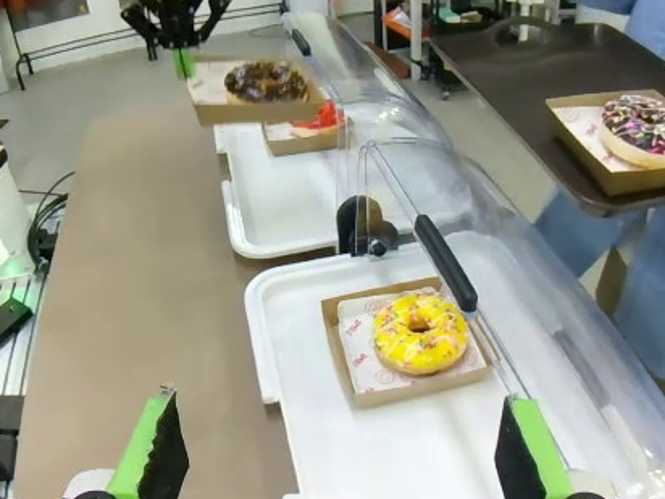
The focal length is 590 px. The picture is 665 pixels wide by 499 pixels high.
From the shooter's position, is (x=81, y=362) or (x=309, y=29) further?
(x=309, y=29)

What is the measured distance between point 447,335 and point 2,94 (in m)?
4.193

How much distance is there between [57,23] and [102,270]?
12.486 ft

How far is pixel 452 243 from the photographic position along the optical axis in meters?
0.698

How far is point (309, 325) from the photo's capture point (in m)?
0.608

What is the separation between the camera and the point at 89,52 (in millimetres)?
3875

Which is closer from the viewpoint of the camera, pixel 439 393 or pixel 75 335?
pixel 439 393

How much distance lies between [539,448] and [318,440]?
0.405m

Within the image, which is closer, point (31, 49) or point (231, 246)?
point (231, 246)

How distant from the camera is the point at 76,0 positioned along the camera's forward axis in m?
3.635

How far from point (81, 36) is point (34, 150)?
4.595 feet

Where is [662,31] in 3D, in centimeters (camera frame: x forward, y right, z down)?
(52.4, 35.1, -23.0)

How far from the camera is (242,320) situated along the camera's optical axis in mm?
627

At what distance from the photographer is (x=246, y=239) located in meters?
0.707

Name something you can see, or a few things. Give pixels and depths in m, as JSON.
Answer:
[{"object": "yellow donut", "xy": [422, 333], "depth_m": 0.561}]

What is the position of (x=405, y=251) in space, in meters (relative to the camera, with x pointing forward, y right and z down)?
(0.673, 0.085, 0.002)

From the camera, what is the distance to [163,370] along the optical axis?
57.9 cm

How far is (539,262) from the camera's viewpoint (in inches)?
24.81
